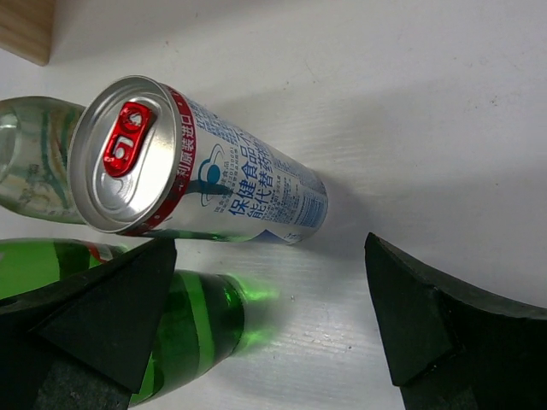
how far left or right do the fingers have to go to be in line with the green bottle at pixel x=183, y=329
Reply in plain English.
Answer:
0.045 m to the left or so.
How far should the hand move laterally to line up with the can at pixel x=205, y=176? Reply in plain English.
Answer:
It comes to 0.018 m to the left.
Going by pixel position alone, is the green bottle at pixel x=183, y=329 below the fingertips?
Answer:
Yes.
